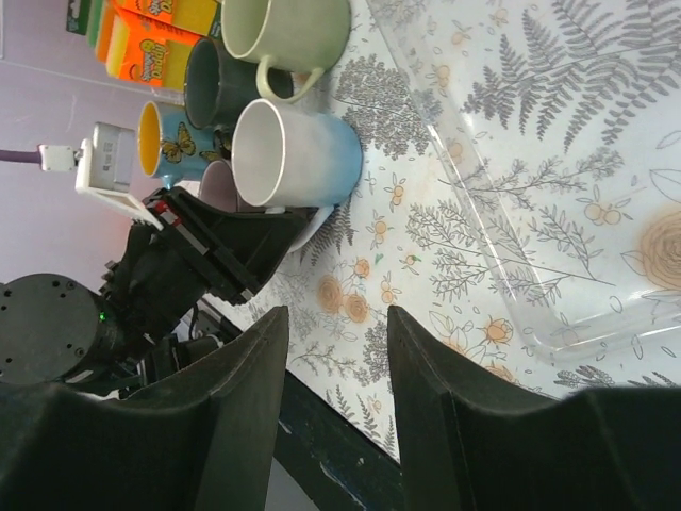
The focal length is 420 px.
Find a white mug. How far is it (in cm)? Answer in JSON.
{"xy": [296, 159], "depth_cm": 32.4}
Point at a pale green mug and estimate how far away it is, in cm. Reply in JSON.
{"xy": [296, 36], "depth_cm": 35.2}
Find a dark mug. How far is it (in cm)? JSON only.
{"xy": [220, 85], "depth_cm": 39.4}
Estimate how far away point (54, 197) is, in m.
0.676
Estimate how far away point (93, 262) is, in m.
0.741
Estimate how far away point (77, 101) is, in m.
0.658
